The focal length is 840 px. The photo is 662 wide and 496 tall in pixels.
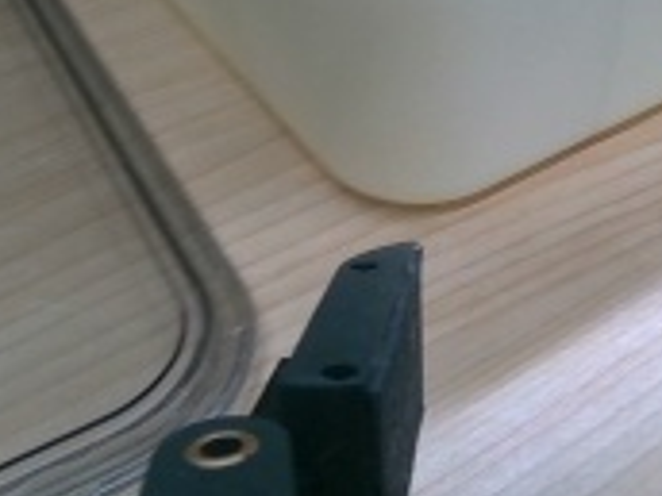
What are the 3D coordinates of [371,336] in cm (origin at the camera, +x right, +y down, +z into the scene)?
(0.4, 0.9, 8.2)

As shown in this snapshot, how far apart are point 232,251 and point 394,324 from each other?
0.097m

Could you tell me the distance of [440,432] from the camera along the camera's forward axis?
0.142 meters

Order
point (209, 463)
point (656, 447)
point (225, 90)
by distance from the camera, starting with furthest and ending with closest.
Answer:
1. point (225, 90)
2. point (656, 447)
3. point (209, 463)

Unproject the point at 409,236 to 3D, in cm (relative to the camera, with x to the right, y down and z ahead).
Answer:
(1.7, -0.2, 17.5)

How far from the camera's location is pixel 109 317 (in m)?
0.166

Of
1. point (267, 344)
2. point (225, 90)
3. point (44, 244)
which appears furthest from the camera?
point (225, 90)

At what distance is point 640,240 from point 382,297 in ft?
0.320

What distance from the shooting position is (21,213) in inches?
7.47

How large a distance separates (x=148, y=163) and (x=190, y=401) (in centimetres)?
6.6

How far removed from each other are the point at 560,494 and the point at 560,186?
7.5cm

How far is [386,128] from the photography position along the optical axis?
161 mm

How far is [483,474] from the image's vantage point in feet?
0.444

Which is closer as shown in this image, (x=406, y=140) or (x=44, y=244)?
(x=406, y=140)

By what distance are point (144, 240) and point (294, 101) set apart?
0.042 metres

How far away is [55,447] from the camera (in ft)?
0.483

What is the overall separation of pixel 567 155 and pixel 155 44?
0.372 ft

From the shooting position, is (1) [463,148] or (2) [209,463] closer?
(2) [209,463]

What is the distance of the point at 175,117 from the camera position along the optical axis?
0.690ft

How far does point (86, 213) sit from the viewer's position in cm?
18.8

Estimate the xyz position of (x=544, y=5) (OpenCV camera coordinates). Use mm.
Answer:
(39, -44, 148)

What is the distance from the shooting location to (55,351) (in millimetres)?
162
